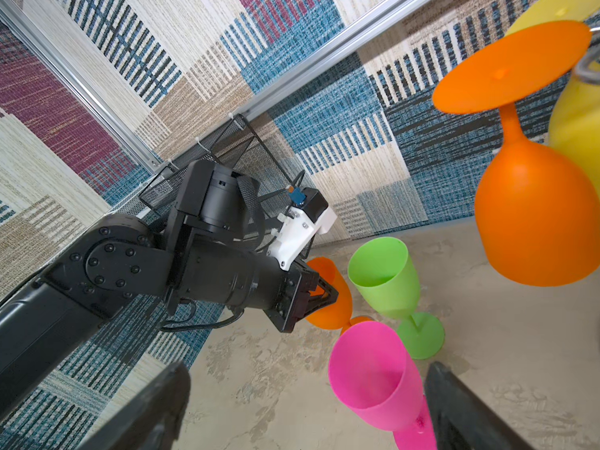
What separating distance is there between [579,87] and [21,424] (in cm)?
96.2

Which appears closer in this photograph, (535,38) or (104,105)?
(535,38)

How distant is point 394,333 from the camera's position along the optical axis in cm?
27.1

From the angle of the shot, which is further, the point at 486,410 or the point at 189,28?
the point at 189,28

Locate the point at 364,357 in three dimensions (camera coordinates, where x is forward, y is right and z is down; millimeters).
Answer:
(315, 76, 145)

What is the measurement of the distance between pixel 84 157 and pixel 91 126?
0.09 metres

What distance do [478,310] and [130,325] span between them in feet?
2.56

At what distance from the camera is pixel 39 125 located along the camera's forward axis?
0.64m

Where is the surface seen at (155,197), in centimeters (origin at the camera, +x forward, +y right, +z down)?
(68.5, -36.2, -6.3)

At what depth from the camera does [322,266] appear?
40.7 centimetres

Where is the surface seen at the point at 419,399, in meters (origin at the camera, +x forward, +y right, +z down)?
(0.268, 0.121, 0.164)

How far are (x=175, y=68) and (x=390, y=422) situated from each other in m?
0.67

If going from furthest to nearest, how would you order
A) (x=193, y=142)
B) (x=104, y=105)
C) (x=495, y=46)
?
(x=104, y=105)
(x=193, y=142)
(x=495, y=46)

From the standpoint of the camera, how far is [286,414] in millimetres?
469

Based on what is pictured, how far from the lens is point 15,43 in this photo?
629 millimetres

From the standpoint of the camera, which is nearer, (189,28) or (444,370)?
(444,370)

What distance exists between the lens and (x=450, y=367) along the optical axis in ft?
1.22

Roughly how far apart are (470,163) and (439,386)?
52.0 cm

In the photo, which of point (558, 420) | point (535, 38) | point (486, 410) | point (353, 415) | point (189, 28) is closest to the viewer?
point (486, 410)

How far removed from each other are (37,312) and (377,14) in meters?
0.46

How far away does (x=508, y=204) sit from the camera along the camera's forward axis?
20.1cm

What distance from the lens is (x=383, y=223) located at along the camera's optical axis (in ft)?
2.15

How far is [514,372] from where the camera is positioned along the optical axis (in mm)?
330
